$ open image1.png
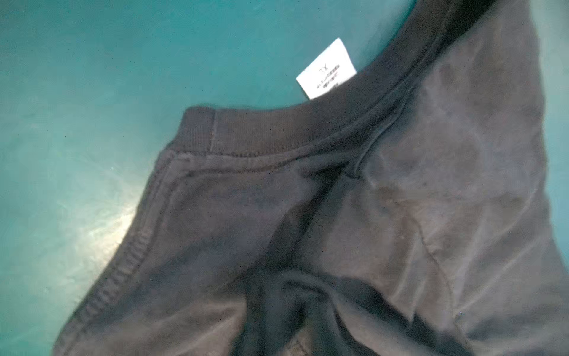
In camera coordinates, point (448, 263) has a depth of 4.5 inches.
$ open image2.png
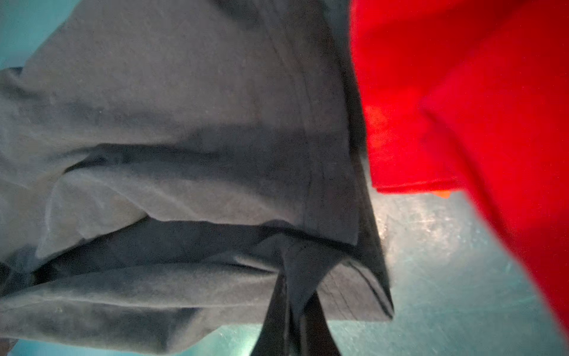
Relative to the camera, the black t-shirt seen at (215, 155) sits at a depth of 4.7 inches.
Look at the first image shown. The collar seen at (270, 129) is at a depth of 4.0 inches.
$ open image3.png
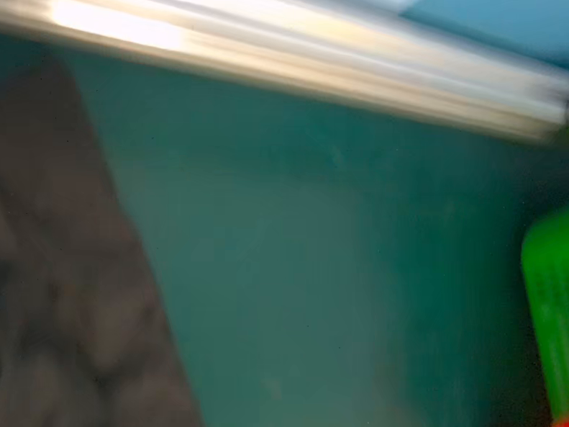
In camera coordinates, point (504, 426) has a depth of 16.8 inches.
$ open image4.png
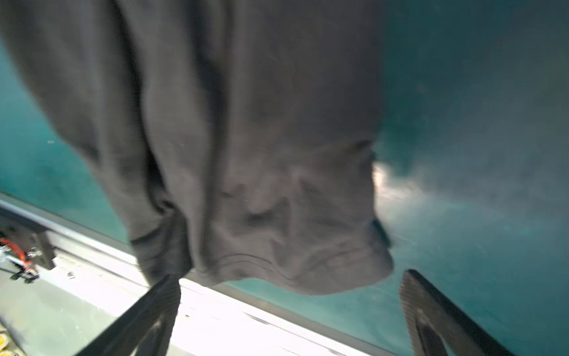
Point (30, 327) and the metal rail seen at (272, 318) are 22.8 inches apart.
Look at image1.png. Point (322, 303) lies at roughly 3.5 inches from the camera.
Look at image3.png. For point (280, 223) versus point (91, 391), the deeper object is point (280, 223).
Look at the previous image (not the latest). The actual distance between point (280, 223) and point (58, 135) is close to 6.0 inches.
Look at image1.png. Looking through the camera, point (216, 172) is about 3.8 inches away.
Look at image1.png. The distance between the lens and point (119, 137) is 3.6 inches.
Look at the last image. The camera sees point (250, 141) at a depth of 4.9 inches.
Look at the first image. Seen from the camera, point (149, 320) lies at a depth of 3.7 inches.
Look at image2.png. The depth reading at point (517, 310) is 4.2 inches.
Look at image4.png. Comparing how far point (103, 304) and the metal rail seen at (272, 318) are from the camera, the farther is point (103, 304).
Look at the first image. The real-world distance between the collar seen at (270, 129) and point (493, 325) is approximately 7.7 inches.
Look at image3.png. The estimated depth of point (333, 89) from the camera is 11.9 inches.
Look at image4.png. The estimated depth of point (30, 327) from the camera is 18.2 inches.
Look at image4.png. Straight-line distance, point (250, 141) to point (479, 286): 6.2 inches.
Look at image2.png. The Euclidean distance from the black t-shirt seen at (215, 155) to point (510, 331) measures 7.6 inches.
